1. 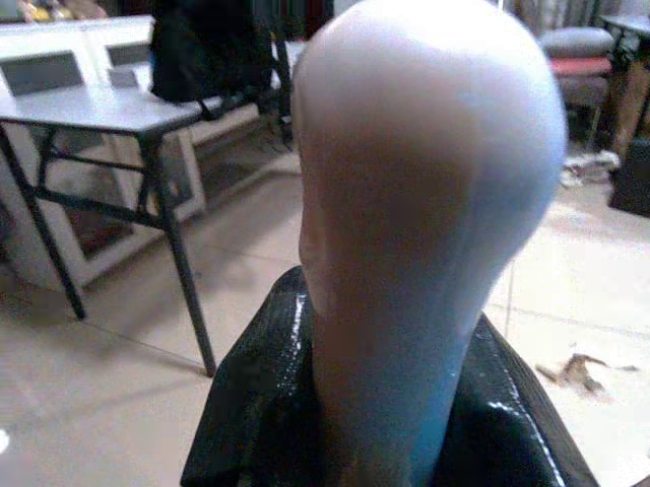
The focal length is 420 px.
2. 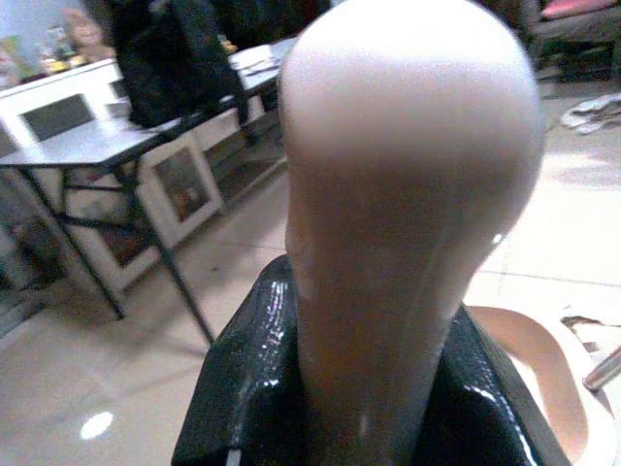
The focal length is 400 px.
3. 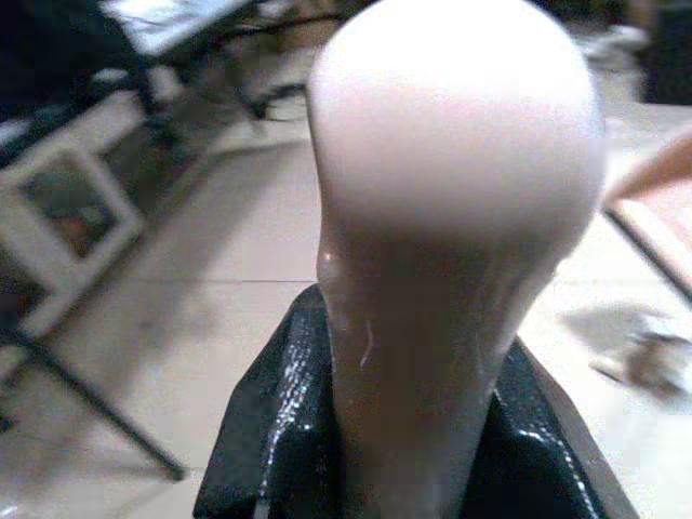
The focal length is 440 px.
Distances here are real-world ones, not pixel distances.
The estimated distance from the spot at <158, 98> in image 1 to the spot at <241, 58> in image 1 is 0.233 meters.
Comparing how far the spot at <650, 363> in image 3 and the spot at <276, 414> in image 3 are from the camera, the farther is the spot at <650, 363> in image 3.
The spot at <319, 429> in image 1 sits 0.062 meters from the camera.
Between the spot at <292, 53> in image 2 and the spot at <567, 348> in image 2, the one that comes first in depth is the spot at <292, 53> in image 2.
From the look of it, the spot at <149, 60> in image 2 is 0.909 meters from the camera.
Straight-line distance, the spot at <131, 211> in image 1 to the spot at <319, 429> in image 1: 0.958 meters.
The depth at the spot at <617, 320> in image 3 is 0.870 meters.
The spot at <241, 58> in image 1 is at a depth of 0.870 meters.
